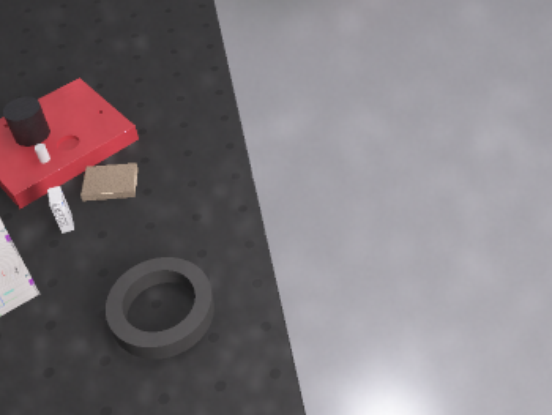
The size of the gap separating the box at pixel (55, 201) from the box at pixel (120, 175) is 2 cm.
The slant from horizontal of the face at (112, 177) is 0 degrees.
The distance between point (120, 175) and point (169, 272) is 17 cm.
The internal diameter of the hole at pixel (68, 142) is 3 cm.
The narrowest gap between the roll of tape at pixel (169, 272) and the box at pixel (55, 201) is 11 cm.
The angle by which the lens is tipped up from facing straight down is 40 degrees.
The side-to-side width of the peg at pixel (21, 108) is 4 cm.
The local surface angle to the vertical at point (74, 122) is 90 degrees.
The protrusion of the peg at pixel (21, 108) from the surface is 5 cm.
